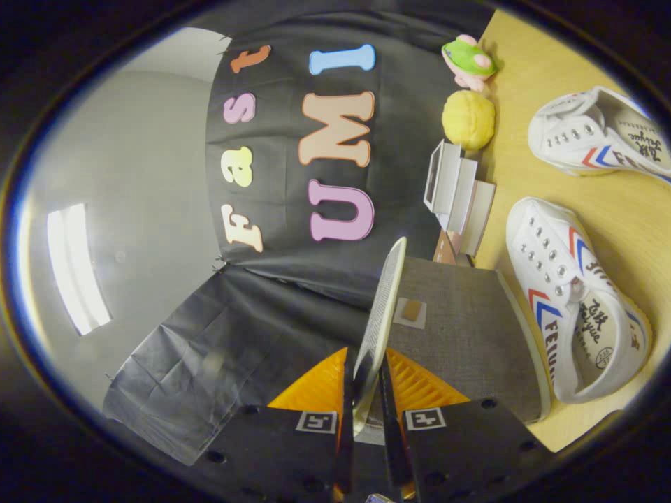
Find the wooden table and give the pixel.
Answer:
(625,216)

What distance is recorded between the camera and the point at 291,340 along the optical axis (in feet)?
3.427

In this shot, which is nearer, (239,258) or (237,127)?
(237,127)

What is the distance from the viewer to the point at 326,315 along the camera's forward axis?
1215 mm

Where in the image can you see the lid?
[382,307]

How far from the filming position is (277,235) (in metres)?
1.378

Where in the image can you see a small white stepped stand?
(454,188)

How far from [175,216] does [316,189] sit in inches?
46.55

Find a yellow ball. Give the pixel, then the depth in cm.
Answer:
(468, 119), 33.0 cm

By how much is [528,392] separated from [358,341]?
1.018 meters

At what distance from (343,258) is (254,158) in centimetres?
82.3

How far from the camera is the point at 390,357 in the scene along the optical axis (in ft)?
0.400

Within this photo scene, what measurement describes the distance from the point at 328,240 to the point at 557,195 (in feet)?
3.691

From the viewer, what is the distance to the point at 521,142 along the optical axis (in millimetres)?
231

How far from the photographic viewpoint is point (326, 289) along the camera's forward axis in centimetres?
138.3

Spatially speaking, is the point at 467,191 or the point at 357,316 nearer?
the point at 467,191

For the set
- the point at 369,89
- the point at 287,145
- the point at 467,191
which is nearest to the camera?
the point at 467,191

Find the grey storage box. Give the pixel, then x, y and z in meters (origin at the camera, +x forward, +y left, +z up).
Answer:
(465, 335), at (0.177, -0.120, -0.091)

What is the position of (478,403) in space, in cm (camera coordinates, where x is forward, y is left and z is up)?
(5.5, -5.1, -6.6)

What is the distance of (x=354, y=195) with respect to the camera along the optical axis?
103.4 centimetres

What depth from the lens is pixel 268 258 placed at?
1526 mm

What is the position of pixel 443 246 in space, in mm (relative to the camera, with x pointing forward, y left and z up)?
(600, -305, 17)
